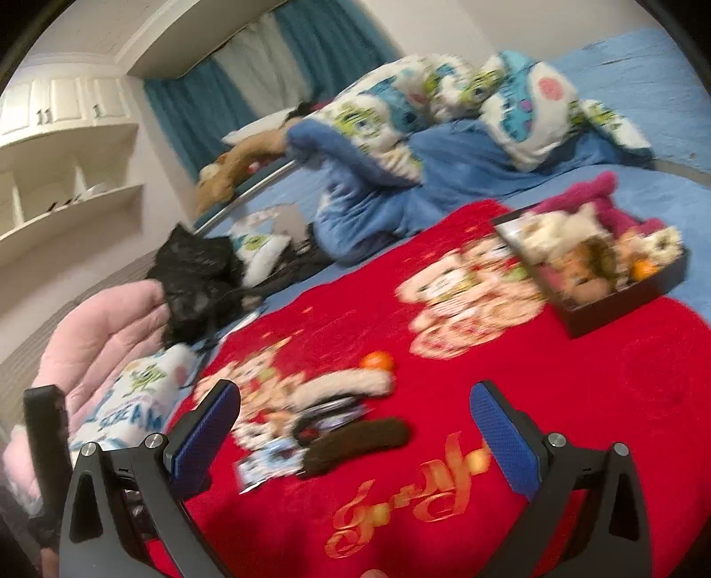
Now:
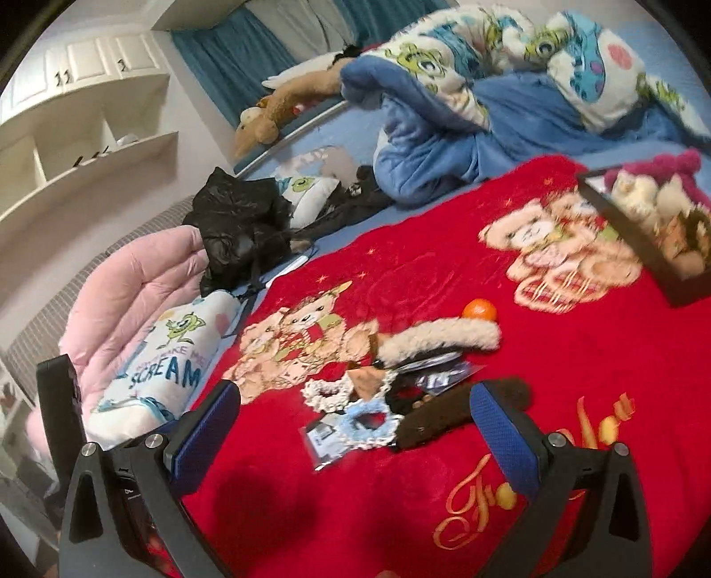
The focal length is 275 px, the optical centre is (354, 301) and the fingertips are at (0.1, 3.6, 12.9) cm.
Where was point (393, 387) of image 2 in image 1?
[299, 426]
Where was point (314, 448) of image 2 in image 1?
[241, 477]
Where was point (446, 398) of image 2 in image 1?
[336, 435]
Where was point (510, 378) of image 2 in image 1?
[393, 418]
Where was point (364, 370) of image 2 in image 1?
[279, 414]
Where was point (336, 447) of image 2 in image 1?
[258, 476]
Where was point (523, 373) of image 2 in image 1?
[407, 413]
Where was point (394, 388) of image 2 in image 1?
[301, 427]
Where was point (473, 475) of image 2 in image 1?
[361, 497]
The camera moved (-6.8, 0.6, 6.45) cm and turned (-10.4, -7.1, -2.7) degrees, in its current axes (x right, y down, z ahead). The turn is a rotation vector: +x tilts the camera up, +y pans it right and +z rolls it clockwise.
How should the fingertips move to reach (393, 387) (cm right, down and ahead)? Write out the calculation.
In image 1: (299, 426)
Lens distortion: too large to triangulate
Depth ≈ 23.5 cm
Right of the camera ≈ 3.5 cm
Down from the camera ≈ 7.7 cm
From the fingertips = (right, down, depth) - fingertips = (3.5, 7.7, 23.5) - (0.1, 3.6, 12.9) = (3.4, 4.1, 10.6) cm
Between the fingers? no
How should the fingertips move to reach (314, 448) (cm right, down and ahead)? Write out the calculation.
In image 1: (241, 477)
Lens distortion: too large to triangulate
Depth ≈ 25.0 cm
Right of the camera ≈ -4.1 cm
Down from the camera ≈ 15.0 cm
From the fingertips = (right, down, depth) - fingertips = (-4.1, 15.0, 25.0) - (0.1, 3.6, 12.9) = (-4.2, 11.4, 12.1) cm
Between the fingers? no
